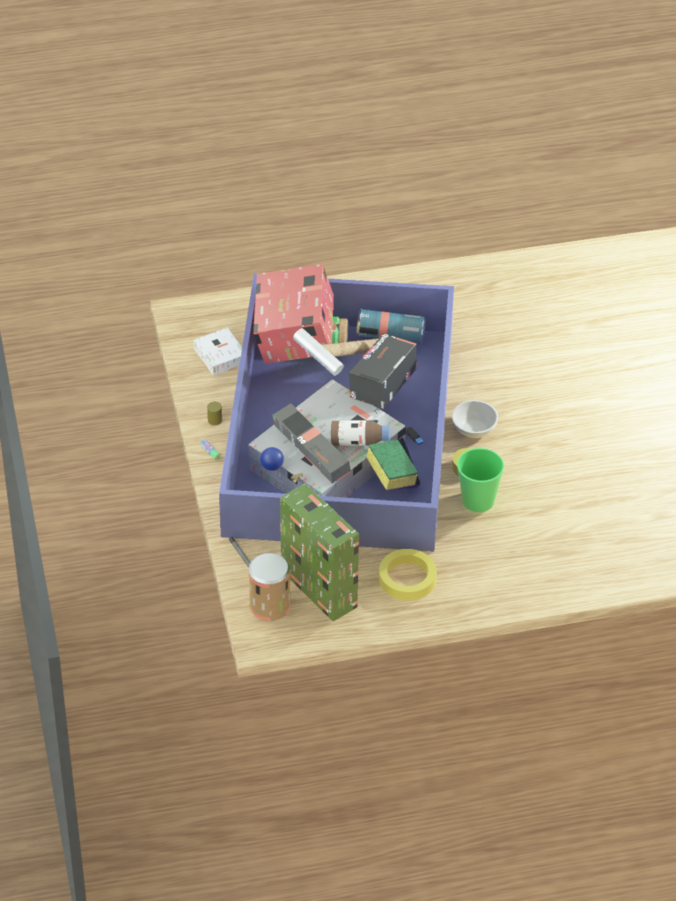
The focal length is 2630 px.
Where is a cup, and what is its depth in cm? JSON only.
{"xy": [480, 478], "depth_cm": 498.9}
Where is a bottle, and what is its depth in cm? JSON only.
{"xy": [358, 433], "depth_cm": 494.7}
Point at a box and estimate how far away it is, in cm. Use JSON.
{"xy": [383, 370], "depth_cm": 503.3}
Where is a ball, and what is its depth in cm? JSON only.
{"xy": [272, 458], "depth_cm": 491.3}
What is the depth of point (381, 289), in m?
5.234
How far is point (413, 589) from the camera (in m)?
4.801
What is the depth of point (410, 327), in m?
5.217
